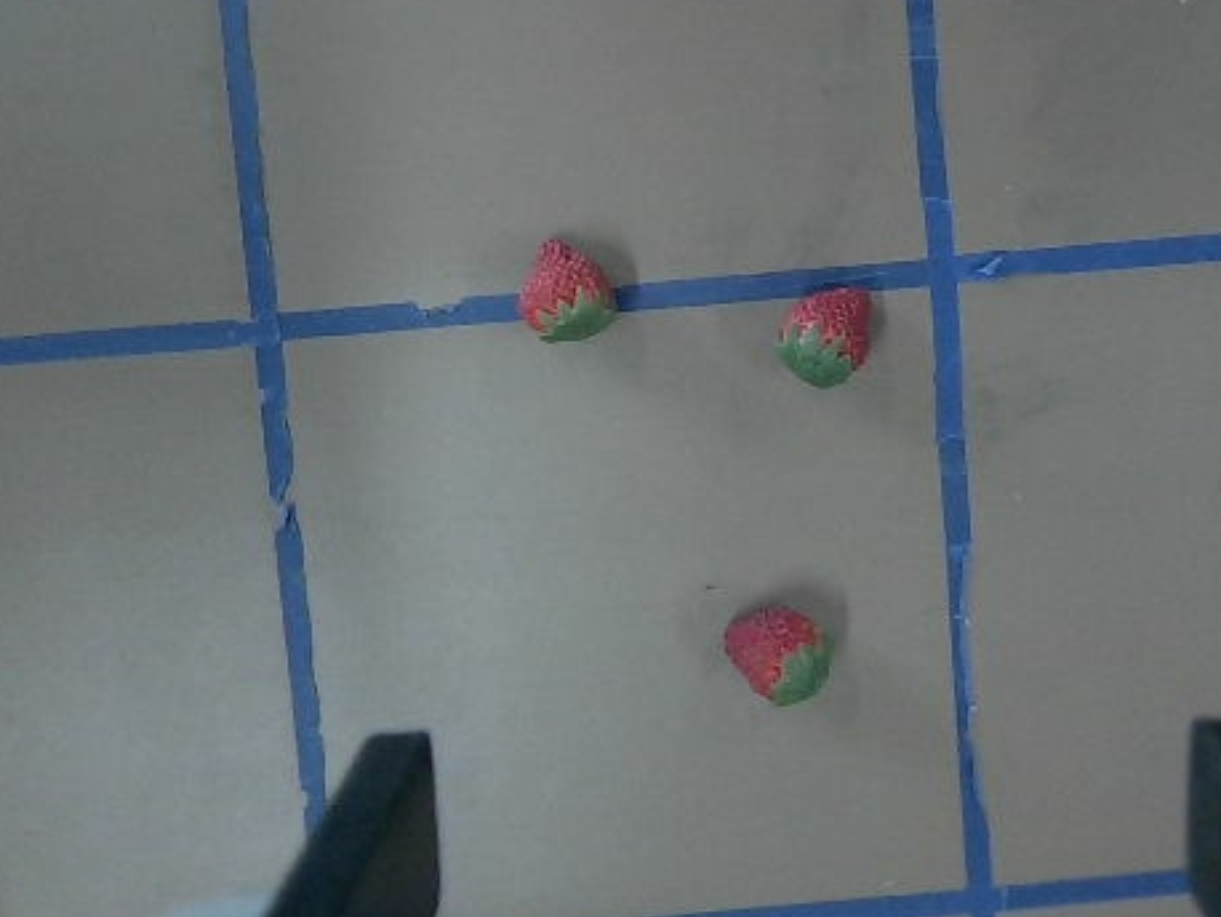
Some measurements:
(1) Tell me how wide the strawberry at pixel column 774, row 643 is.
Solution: 3 cm.
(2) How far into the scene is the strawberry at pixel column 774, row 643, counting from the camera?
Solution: 43 cm.
